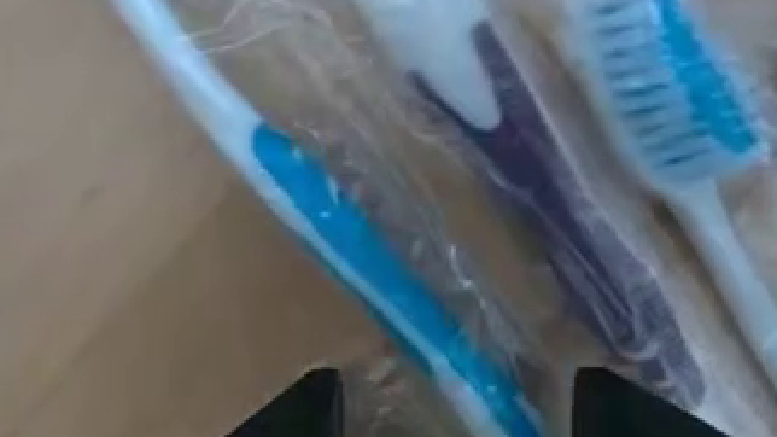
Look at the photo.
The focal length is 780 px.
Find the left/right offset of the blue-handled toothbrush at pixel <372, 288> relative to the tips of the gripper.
11mm left.
